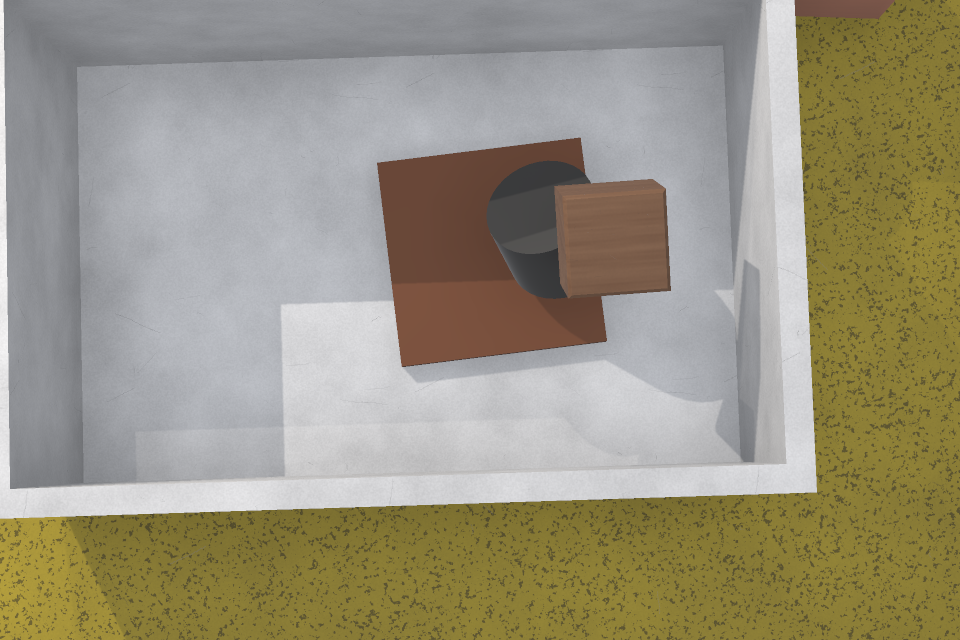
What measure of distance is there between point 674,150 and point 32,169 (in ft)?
0.88

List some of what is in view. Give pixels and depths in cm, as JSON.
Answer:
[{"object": "tile", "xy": [465, 264], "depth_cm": 75.8}]

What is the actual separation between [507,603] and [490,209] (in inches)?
6.63

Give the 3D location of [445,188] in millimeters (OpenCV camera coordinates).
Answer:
(-15, -56, 760)

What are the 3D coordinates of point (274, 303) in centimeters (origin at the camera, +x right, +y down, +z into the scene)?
(-8.8, -0.7, 76.4)

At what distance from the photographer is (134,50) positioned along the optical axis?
2.444 feet

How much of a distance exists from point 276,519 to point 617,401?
0.15 meters

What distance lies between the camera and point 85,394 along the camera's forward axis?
76.2cm

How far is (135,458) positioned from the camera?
29.92 inches

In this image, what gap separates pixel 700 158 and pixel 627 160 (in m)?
0.03

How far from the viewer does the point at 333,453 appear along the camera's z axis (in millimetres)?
760

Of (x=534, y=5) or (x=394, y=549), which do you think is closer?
(x=534, y=5)

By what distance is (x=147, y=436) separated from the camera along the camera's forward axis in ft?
2.50

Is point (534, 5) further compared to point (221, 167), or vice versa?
point (221, 167)

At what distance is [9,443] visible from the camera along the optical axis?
0.64 m

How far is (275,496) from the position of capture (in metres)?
0.64

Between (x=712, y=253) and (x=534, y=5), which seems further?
(x=712, y=253)

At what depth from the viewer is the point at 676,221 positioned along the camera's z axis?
2.513 feet
